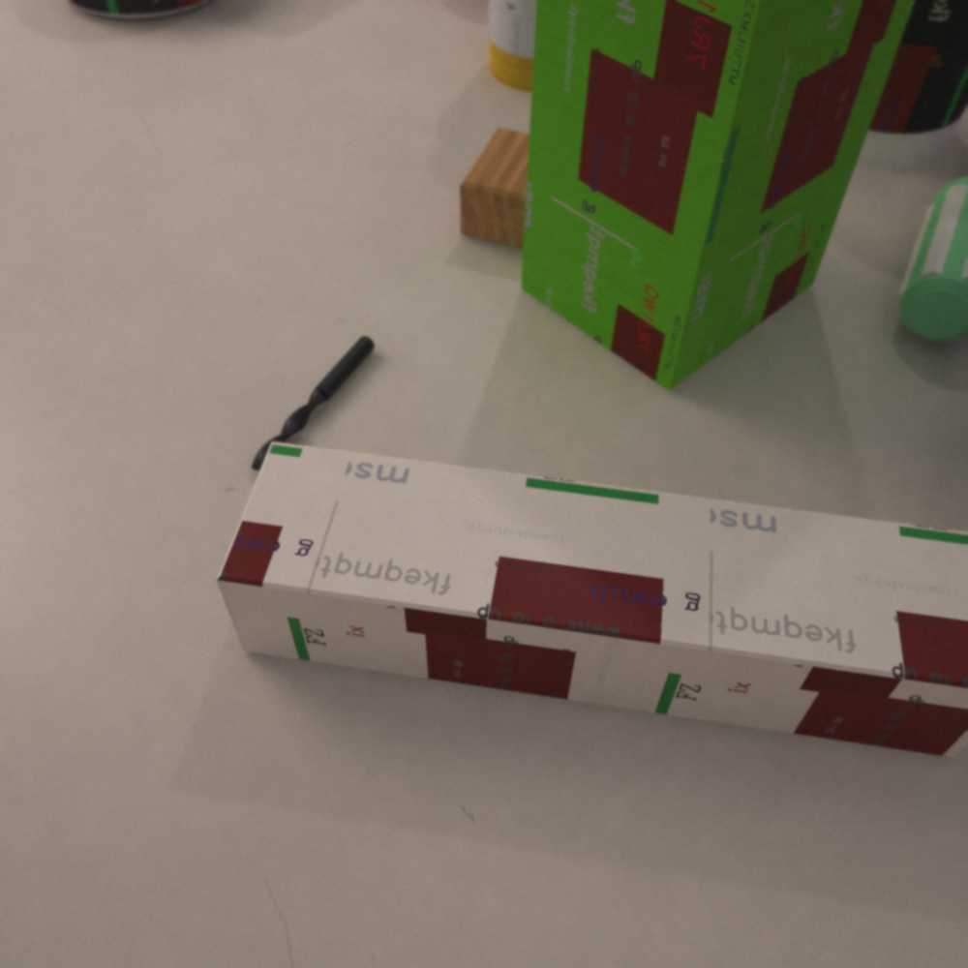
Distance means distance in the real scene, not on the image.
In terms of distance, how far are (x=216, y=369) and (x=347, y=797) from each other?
148 mm

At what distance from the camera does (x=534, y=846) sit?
0.208 meters

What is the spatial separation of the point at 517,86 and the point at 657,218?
0.183 meters

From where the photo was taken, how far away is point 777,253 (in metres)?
0.290

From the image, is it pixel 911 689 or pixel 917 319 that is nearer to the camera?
pixel 911 689

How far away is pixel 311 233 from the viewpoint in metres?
0.344

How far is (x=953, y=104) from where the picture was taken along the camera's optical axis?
35.9cm

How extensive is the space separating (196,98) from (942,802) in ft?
1.240

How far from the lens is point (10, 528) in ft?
0.853

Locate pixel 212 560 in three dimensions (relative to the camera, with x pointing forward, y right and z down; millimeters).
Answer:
(254, -73, 21)

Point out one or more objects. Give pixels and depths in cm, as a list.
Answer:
- block (497, 191): 32.5 cm

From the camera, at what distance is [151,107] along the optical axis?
39.7 centimetres

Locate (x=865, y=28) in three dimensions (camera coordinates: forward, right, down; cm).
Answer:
(24.3, 9.9, -11.8)

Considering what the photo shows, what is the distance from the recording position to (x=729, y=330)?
0.985 feet

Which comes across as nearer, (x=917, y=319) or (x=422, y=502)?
(x=422, y=502)

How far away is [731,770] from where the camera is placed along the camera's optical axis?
0.219m

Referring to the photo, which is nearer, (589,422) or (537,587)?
(537,587)

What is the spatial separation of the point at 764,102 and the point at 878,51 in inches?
2.11
